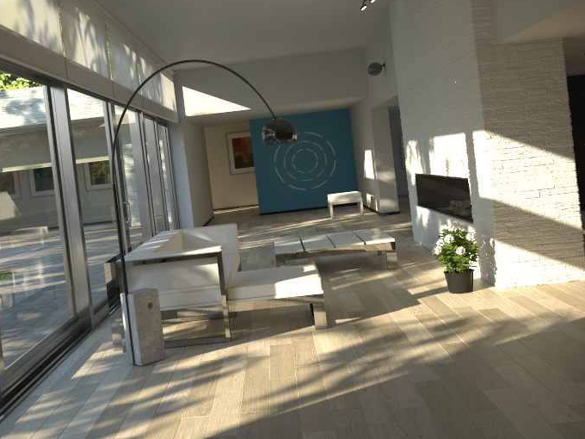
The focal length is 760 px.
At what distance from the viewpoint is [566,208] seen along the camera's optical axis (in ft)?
20.6

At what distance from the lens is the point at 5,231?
15.9 feet

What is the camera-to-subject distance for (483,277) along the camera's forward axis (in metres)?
6.83

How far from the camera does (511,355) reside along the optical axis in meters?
4.44

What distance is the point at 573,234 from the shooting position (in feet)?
20.7

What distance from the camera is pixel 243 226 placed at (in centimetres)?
1490

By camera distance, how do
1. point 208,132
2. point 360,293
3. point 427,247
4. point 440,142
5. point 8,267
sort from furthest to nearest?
1. point 208,132
2. point 427,247
3. point 440,142
4. point 360,293
5. point 8,267

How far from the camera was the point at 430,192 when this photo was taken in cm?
948

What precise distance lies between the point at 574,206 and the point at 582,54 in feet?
7.94

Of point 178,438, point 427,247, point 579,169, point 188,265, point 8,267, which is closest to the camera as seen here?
point 178,438

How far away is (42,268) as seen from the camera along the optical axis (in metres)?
5.54

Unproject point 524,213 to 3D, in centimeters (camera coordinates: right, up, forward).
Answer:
(186, 6, 627)

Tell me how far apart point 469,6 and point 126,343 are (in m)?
3.75

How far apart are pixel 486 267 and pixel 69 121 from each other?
3738mm

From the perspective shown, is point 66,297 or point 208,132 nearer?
point 66,297

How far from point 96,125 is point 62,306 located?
2160 millimetres

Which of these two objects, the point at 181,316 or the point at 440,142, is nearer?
the point at 181,316

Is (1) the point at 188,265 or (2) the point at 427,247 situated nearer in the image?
(1) the point at 188,265

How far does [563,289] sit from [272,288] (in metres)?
2.29

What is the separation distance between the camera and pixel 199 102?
1375 centimetres

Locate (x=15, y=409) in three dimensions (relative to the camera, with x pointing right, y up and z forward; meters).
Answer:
(-1.58, -1.08, 4.32)

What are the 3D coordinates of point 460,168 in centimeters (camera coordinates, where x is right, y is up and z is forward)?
(154, 47, 710)

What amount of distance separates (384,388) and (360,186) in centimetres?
1289
